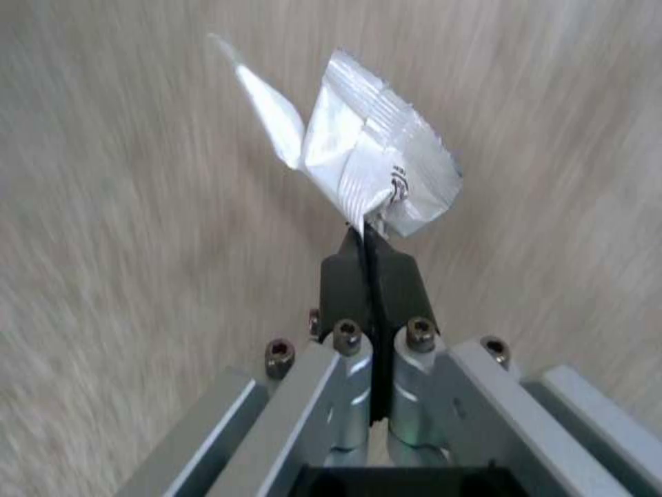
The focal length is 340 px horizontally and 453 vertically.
Query: Give a pixel on a crumpled silver wrapper, and its distance along the optical axis in m.
Result: x=372, y=166, 0.136 meters
Query: Is the spot at x=306, y=135 at less than 0.09 meters from the camera? (Y/N)
Result: N.
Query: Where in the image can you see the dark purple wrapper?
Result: I don't see any dark purple wrapper in this image.
Query: Please give distance of the spot at x=554, y=192 from the spot at x=580, y=49.
Result: 0.054 meters.
